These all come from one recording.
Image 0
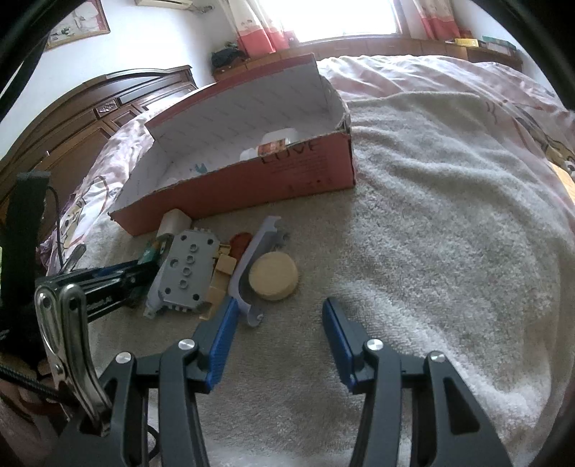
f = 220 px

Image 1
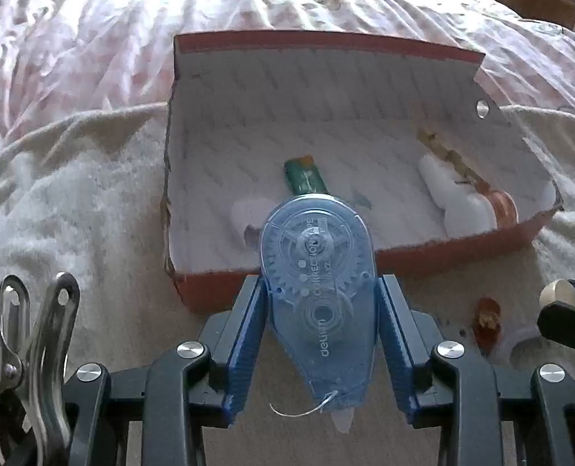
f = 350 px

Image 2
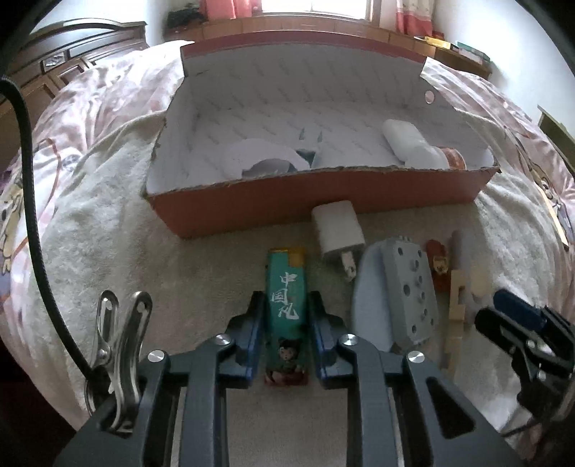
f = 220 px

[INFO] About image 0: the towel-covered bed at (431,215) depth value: 13.0 cm
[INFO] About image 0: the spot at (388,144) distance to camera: 18.3 cm
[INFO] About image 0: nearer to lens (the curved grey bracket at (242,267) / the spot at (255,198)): the curved grey bracket at (242,267)
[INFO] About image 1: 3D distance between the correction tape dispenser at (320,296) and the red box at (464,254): 14.3 cm
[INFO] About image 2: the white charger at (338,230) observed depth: 12.0 cm
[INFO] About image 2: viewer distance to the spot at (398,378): 6.4 cm
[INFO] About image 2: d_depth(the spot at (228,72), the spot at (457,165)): 4.3 cm
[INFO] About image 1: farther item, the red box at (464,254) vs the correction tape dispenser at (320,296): the red box
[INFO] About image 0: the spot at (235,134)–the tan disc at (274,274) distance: 25.1 cm
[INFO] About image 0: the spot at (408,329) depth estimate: 9.8 cm
